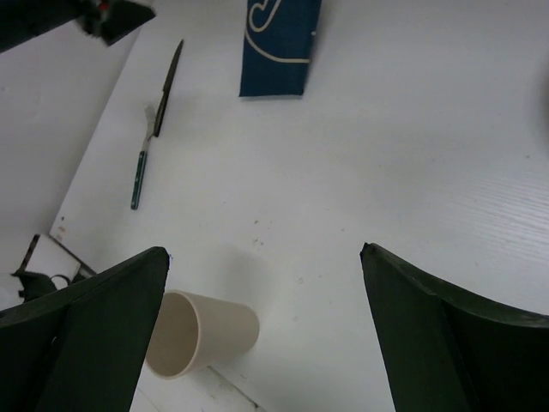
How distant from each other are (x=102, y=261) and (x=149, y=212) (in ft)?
0.474

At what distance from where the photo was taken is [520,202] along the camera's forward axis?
328 millimetres

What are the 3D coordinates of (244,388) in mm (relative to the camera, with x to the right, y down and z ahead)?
(-41, 228, 428)

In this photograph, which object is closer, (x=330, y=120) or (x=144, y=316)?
(x=144, y=316)

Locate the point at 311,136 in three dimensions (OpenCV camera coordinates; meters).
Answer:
(0.049, -0.100, 0.471)

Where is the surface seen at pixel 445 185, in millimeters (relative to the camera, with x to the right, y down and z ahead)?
(184, -25, 366)

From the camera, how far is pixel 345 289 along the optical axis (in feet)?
1.294

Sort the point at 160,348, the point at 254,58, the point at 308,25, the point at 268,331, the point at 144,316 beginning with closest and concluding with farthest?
the point at 144,316
the point at 160,348
the point at 268,331
the point at 308,25
the point at 254,58

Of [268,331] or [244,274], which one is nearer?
[268,331]

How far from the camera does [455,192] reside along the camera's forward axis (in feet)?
1.182

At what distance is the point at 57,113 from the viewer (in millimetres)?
736

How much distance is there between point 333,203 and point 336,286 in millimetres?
102

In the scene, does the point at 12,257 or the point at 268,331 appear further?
the point at 12,257

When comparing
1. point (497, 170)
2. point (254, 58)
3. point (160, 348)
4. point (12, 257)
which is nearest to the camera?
point (497, 170)

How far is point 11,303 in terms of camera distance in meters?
0.460

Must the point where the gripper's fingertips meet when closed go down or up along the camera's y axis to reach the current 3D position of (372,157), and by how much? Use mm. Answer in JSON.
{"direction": "up", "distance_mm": 82}

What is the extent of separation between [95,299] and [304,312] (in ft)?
1.144

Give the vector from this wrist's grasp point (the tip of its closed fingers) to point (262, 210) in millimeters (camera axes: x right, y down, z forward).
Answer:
(-14, -16, 333)

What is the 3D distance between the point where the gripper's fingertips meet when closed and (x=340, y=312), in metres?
0.274

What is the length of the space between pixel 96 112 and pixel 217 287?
573 millimetres

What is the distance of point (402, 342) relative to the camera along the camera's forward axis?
0.338 ft

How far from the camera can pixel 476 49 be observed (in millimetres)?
387

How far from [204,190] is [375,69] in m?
0.310

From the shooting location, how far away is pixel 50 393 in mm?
73

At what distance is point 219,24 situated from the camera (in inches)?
25.34

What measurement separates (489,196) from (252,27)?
38.2 cm

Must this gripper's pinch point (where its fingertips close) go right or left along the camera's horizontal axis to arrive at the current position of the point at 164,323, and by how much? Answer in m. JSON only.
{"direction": "left", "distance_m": 0.123}
